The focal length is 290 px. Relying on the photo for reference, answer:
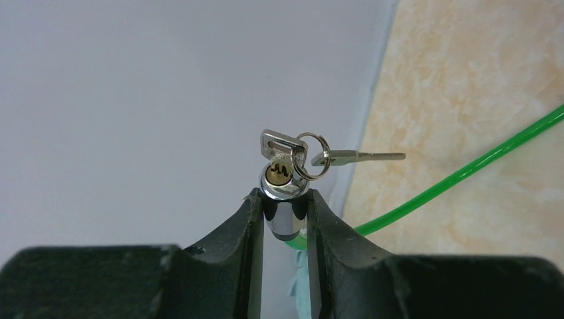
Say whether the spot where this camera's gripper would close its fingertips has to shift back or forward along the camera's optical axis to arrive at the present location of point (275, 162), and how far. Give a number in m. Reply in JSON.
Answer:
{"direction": "back", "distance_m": 0.030}

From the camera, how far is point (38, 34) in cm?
34.1

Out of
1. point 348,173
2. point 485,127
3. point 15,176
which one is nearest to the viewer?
point 485,127

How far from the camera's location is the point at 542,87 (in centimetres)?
29.1

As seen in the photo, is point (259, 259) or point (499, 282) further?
point (259, 259)

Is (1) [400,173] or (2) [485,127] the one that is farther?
(1) [400,173]

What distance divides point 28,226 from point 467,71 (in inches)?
24.85

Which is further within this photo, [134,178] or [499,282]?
[134,178]

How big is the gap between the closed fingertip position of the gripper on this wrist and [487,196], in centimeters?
30.0

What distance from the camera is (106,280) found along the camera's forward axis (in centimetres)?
3.1

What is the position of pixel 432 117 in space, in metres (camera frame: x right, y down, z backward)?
(0.207, -0.059, -0.404)

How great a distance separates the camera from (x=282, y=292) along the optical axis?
63.6cm

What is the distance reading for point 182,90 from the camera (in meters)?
0.42

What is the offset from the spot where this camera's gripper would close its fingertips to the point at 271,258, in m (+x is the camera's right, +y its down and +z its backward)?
(-0.033, 0.186, -0.448)

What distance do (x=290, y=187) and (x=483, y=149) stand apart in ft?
1.06

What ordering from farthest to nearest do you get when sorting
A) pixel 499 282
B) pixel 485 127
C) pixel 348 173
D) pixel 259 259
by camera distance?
pixel 348 173 > pixel 485 127 > pixel 259 259 > pixel 499 282

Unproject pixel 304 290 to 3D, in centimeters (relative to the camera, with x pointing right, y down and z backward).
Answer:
(3.6, 26.8, -58.7)

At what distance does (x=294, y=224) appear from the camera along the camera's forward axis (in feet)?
0.43

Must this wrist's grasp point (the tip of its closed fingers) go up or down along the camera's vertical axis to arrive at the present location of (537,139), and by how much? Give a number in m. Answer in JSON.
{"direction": "up", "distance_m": 0.040}

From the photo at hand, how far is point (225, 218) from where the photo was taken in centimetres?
52.3

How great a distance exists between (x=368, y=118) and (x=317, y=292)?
0.47 metres

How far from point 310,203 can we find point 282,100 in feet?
1.26

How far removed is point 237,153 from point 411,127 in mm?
282

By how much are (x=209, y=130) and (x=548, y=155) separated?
42.5 cm

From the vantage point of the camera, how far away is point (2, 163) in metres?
0.37

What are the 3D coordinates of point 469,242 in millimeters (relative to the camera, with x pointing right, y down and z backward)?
(225, 102, -349)

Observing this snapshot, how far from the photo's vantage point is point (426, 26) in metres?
0.42
